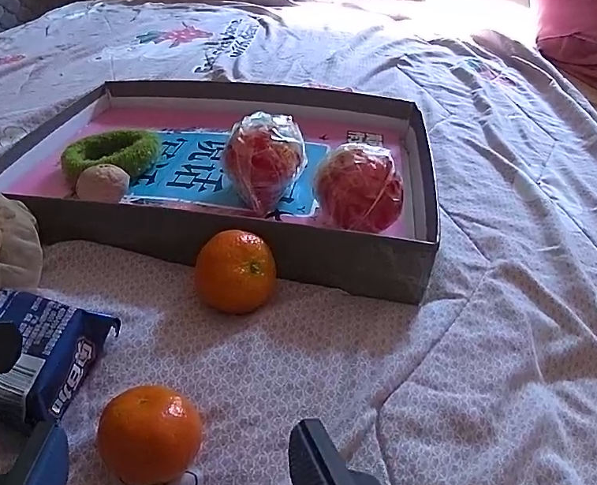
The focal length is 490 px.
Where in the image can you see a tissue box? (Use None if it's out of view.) None
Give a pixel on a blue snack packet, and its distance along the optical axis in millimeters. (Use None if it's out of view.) x=45, y=357, 168 millimetres
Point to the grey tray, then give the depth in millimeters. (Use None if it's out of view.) x=342, y=263, 246 millimetres
